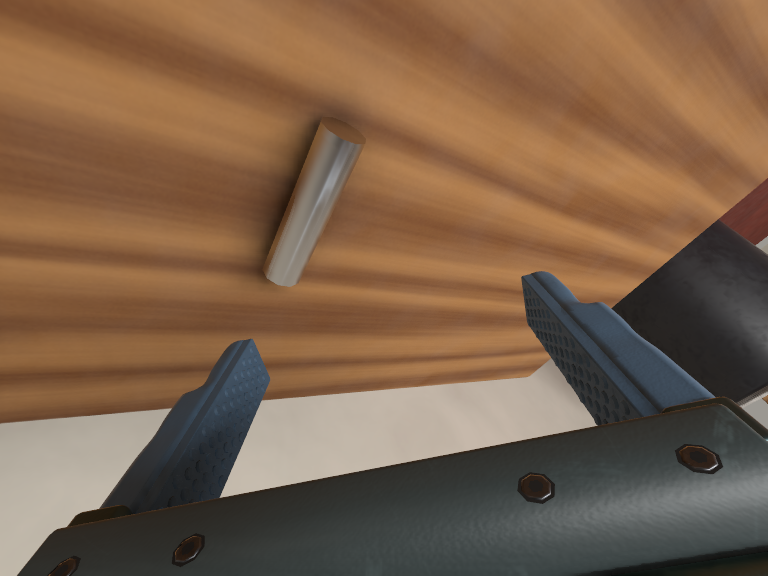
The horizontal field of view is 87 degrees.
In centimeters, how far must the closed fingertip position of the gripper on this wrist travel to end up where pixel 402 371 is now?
26.8

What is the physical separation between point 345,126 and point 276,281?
8.8 centimetres

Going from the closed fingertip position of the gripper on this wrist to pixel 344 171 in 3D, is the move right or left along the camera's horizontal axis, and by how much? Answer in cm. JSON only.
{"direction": "left", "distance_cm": 1.9}

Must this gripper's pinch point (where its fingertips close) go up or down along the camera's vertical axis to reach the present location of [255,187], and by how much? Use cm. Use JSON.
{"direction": "up", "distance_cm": 6.4}

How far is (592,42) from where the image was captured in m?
0.205

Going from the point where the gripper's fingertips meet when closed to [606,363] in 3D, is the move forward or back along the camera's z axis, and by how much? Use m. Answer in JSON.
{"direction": "back", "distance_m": 0.061}

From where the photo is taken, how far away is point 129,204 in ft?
0.578

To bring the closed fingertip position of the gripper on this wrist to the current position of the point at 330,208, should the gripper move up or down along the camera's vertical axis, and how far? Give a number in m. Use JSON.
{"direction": "up", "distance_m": 0.054}

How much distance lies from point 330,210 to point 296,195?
1.7 cm

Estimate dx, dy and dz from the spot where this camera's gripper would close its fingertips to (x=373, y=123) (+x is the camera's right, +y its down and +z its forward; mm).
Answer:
(-7, -95, 40)

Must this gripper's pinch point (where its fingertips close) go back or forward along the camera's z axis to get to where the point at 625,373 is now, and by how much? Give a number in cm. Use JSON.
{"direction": "back", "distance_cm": 6.6}

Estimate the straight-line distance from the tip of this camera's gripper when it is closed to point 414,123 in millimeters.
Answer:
110

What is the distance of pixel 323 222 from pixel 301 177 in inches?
0.95

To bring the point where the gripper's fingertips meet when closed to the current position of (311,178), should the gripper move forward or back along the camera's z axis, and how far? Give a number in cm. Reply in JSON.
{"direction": "forward", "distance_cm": 2.9}

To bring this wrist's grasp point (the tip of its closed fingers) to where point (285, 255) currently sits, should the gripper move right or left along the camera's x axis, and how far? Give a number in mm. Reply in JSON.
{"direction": "left", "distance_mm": 52}

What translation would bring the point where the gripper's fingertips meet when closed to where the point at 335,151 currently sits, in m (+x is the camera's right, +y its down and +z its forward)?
(-0.022, -0.074, 0.020)

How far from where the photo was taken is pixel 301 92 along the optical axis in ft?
0.554

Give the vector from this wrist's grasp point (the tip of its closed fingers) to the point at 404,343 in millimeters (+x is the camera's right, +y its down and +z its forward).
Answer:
(17, 35, 215)

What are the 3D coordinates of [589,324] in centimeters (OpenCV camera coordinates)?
(5.3, 0.9, 10.4)

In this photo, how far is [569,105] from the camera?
0.757 ft
